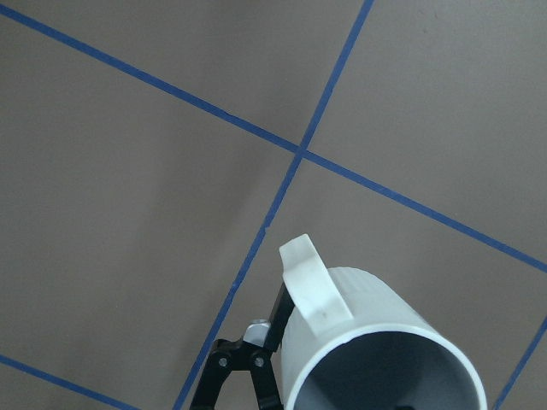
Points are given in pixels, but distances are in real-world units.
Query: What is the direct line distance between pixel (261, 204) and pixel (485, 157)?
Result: Around 280 mm.
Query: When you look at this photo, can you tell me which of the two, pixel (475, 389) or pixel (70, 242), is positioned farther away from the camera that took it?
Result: Pixel (70, 242).
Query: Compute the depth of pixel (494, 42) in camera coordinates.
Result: Around 467 mm.
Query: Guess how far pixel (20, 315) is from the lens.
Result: Around 492 mm.
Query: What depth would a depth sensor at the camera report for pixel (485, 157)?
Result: Around 487 mm.
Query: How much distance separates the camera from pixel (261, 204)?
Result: Around 485 mm.
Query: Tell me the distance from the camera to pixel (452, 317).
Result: Around 516 mm.
